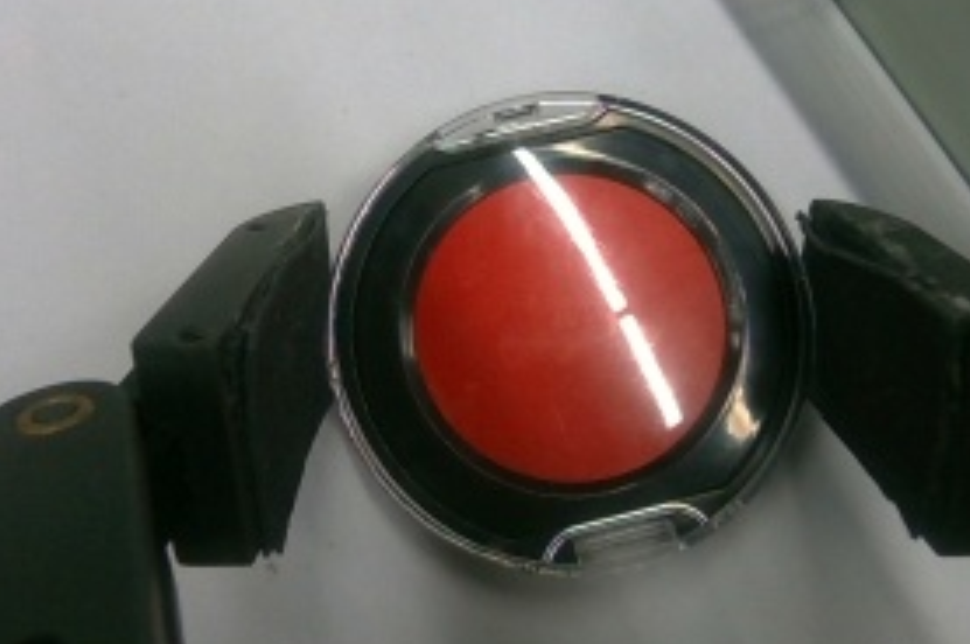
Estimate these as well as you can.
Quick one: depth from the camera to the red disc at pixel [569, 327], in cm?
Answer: 8.4 centimeters
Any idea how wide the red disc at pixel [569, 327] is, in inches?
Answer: 1.3 inches
